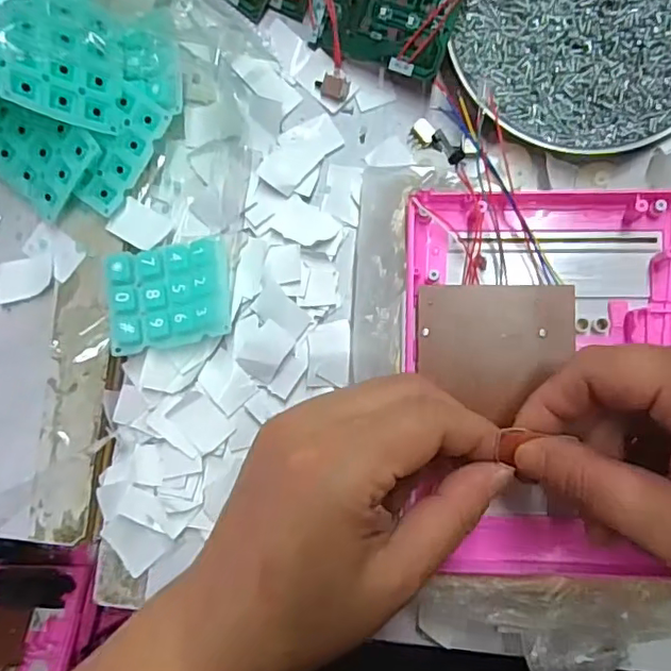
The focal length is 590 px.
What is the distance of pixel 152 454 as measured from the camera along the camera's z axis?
30.7cm

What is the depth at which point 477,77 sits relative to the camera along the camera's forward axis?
0.945 feet

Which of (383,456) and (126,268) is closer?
(383,456)

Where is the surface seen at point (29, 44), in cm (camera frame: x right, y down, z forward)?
(-13.0, -12.5, 27.2)

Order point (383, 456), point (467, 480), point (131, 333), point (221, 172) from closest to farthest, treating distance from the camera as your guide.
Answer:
point (383, 456)
point (467, 480)
point (131, 333)
point (221, 172)

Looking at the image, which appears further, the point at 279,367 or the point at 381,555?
the point at 279,367

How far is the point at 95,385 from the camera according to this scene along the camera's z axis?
1.005ft

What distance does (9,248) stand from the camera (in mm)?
318

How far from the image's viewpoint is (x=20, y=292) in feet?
1.030

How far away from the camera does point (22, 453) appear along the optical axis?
0.307m

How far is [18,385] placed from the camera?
0.313 meters

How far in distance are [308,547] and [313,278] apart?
152 millimetres

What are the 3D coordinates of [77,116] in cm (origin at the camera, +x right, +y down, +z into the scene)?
(-11.7, -10.0, 28.7)

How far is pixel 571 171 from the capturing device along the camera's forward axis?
0.943 feet

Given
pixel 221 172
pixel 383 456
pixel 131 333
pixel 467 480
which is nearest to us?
pixel 383 456

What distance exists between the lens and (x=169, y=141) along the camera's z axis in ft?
1.044

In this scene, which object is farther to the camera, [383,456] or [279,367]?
[279,367]

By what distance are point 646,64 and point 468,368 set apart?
6.93 inches

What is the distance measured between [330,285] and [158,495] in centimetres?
13.3

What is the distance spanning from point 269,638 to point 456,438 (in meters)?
0.085

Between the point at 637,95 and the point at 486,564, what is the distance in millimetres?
234

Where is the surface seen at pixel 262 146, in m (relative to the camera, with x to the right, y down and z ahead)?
(-0.037, -0.097, 0.312)

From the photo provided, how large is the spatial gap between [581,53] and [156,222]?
0.748 feet
